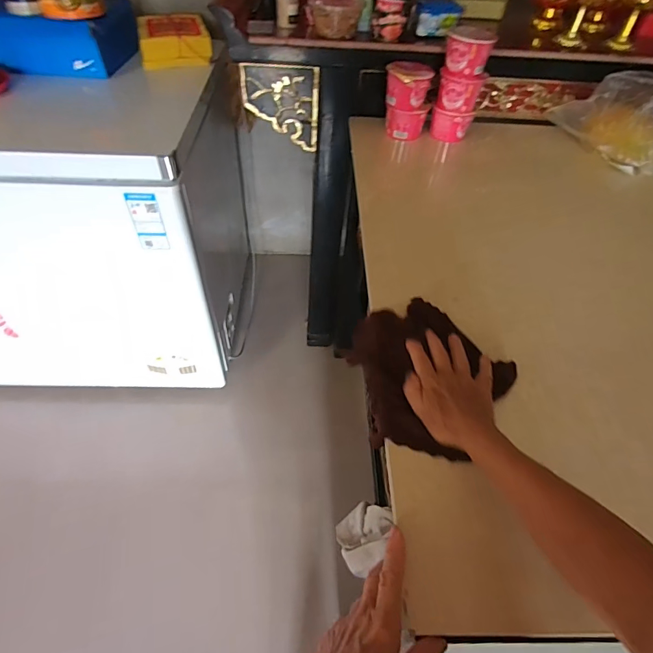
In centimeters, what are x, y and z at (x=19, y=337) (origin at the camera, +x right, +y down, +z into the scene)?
(-91.1, 3.1, 119.2)

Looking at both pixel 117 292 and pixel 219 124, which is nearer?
pixel 117 292

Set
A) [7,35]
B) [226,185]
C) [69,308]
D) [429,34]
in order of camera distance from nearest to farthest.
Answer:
[429,34] → [7,35] → [69,308] → [226,185]

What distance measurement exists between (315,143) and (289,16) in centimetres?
26.8

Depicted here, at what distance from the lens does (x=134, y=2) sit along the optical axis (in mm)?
1188

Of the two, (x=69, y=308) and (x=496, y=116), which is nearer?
(x=496, y=116)

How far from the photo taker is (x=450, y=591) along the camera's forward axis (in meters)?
0.371

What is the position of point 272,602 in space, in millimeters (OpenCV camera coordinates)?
(-171, 874, 1318)

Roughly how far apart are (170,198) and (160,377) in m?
0.699

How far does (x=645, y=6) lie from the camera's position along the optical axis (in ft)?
2.724

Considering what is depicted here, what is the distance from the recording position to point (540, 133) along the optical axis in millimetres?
983

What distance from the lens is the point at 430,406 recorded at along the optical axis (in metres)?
0.446

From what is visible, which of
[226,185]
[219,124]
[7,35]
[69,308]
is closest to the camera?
[7,35]

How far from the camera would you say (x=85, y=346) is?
1.325m

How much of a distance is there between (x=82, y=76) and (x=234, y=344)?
3.095ft

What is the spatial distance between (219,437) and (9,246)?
2.936ft

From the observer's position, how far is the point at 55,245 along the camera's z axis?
3.804 ft

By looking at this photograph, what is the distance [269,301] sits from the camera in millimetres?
1741

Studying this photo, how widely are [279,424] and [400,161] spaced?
100.2 centimetres

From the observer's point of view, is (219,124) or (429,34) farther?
(219,124)

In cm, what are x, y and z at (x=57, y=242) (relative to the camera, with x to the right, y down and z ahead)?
(-78.0, -24.4, 116.0)

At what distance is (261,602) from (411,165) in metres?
1.367

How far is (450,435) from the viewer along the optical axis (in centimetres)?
42.2
